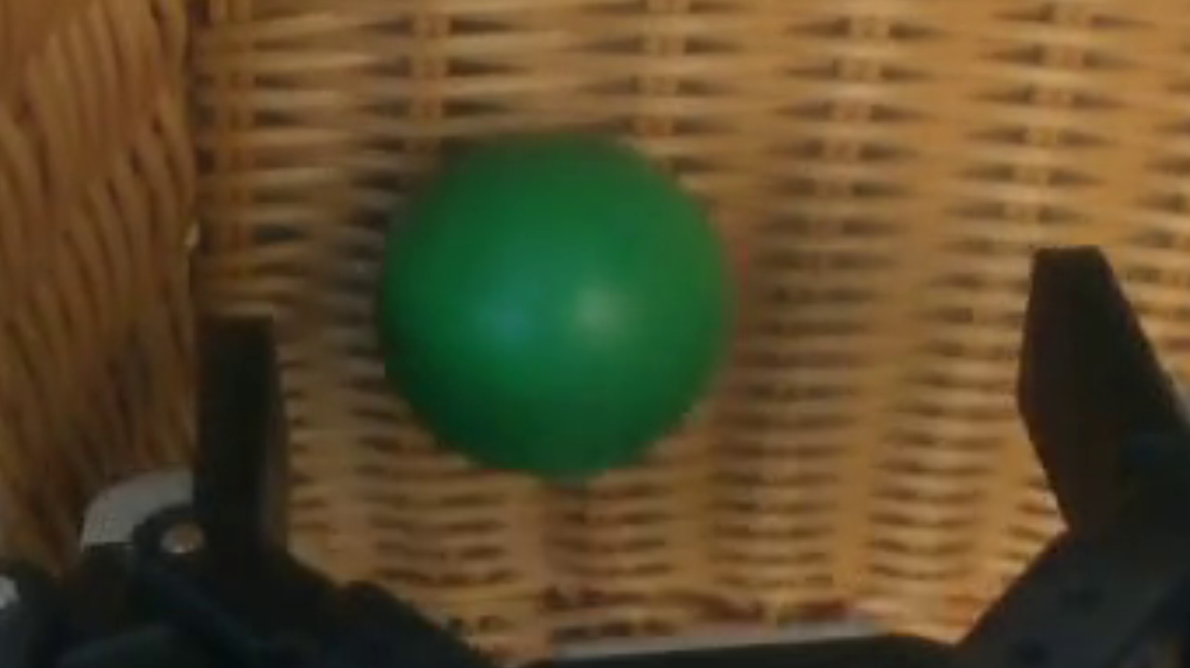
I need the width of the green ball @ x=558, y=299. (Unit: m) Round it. 0.04 m.
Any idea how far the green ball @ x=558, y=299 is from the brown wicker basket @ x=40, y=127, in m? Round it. 0.06 m.
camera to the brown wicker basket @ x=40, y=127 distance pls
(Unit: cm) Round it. 24 cm.
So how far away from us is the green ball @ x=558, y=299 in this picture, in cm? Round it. 26 cm.
